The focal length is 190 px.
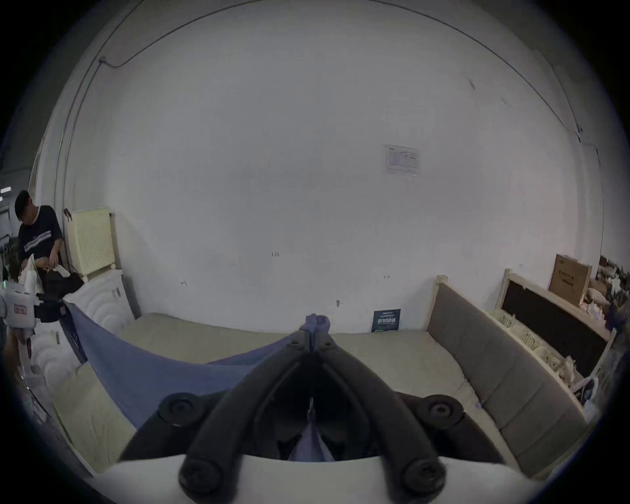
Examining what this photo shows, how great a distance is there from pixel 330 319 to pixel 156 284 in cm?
124.1

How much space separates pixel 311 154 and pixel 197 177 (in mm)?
643

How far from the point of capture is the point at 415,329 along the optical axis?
99.3 cm

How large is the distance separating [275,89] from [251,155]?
41.4cm

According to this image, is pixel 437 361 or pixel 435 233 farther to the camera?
pixel 435 233

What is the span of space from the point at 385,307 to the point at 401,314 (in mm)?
135

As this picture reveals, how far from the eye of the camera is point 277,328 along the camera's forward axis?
1.048m

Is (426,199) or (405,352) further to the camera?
(426,199)

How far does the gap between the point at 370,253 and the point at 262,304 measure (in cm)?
66.2

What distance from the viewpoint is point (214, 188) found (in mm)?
875

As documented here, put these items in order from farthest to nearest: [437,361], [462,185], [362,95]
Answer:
[462,185]
[362,95]
[437,361]

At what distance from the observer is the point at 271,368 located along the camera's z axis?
7.0 centimetres

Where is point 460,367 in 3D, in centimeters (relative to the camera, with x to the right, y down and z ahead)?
(66.7, 52.5, 57.1)

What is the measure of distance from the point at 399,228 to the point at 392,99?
750 mm

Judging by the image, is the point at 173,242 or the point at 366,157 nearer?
the point at 366,157

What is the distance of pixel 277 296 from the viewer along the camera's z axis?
1004mm

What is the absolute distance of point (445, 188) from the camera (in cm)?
86.1

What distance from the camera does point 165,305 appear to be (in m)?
1.042

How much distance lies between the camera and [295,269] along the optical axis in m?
0.971

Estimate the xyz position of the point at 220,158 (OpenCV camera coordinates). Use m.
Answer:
(-0.509, -0.506, 0.838)

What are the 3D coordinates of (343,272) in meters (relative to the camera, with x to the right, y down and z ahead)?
(0.151, 0.105, 0.973)

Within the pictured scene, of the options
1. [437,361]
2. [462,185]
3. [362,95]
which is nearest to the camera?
[437,361]

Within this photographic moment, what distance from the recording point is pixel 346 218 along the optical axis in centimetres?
91.2
